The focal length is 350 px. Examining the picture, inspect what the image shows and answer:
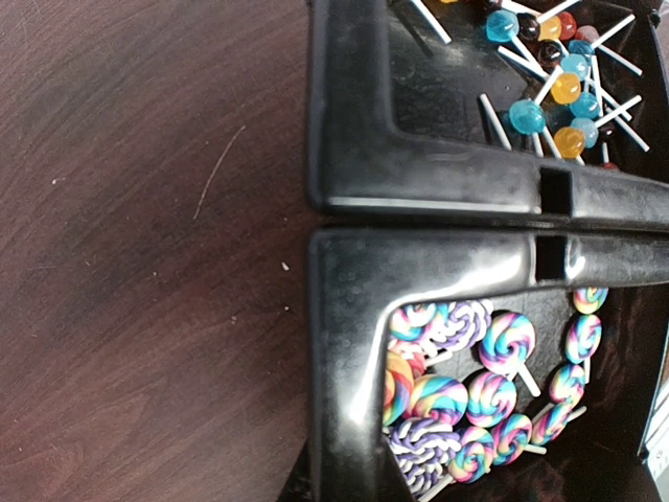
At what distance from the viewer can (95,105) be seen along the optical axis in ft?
0.519

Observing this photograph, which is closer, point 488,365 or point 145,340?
point 488,365

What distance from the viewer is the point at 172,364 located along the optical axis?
0.174 m

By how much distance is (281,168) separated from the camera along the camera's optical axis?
17.5cm

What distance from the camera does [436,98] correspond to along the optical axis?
0.117 m

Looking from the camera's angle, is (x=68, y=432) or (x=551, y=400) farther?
(x=68, y=432)

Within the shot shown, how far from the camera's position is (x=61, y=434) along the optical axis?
6.49 inches

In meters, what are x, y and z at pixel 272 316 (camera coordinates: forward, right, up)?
(0.179, -0.037, -0.028)

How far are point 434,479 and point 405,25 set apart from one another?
176 millimetres

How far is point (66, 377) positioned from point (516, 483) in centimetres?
25.7

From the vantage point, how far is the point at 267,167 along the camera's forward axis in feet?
0.572

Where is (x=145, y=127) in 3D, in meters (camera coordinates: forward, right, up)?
(0.164, -0.109, 0.074)

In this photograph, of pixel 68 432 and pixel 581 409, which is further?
pixel 68 432

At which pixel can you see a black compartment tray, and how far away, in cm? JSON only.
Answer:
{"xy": [350, 126], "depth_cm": 4.0}

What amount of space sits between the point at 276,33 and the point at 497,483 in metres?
0.257

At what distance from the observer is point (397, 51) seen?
11.2cm

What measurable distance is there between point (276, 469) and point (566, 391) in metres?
0.166

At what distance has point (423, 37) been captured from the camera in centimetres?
11.4
